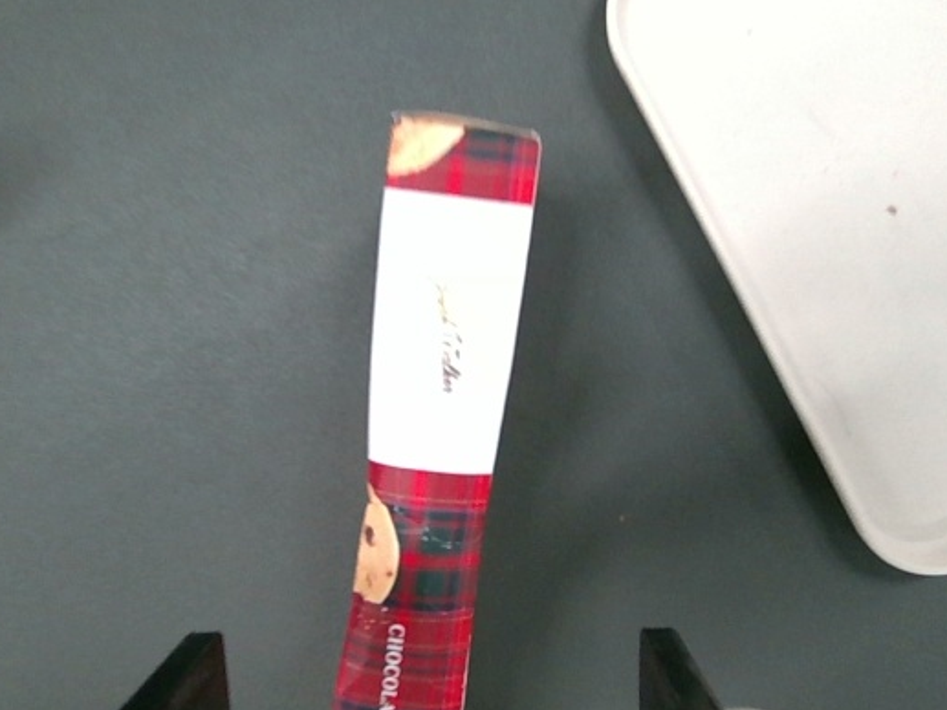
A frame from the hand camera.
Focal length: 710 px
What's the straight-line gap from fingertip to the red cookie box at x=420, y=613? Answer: 31 mm
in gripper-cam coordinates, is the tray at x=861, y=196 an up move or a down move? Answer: Up
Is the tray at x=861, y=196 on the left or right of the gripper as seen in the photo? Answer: Right
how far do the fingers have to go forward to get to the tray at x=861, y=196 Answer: 120 mm
